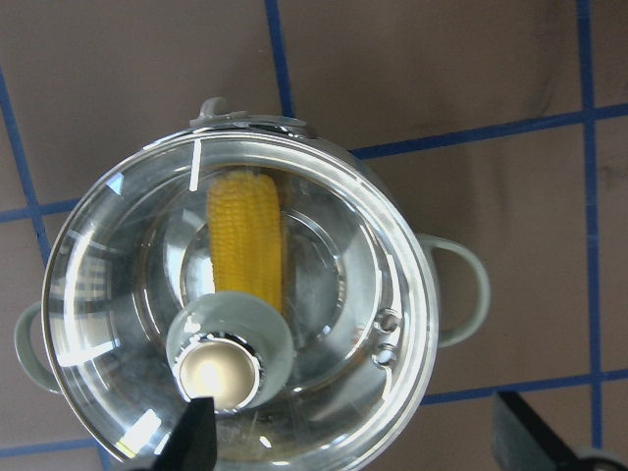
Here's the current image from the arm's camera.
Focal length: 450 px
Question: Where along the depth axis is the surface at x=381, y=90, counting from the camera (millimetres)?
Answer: The surface at x=381, y=90 has a depth from the camera of 364 mm.

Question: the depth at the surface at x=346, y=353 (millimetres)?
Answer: Looking through the camera, the surface at x=346, y=353 is about 331 mm away.

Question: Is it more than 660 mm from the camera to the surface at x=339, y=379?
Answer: no

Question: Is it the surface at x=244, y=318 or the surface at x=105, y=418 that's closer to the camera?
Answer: Between the surface at x=244, y=318 and the surface at x=105, y=418, the one closer to the camera is the surface at x=244, y=318.

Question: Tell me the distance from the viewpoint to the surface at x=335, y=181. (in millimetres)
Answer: The camera sees the surface at x=335, y=181 at a depth of 258 mm.

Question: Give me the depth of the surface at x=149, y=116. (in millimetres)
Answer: The surface at x=149, y=116 lies at roughly 375 mm from the camera.

